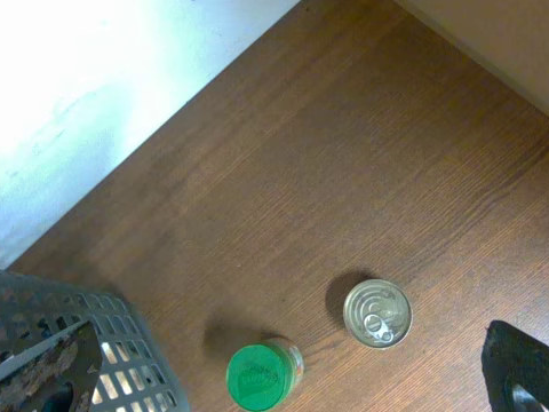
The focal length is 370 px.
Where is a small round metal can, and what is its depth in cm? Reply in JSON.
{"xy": [378, 309], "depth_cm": 41.7}
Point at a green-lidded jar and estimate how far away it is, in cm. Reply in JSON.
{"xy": [265, 371], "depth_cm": 37.9}
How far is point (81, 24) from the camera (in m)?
0.40
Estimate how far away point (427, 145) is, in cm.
48.0
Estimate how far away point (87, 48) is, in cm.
42.4
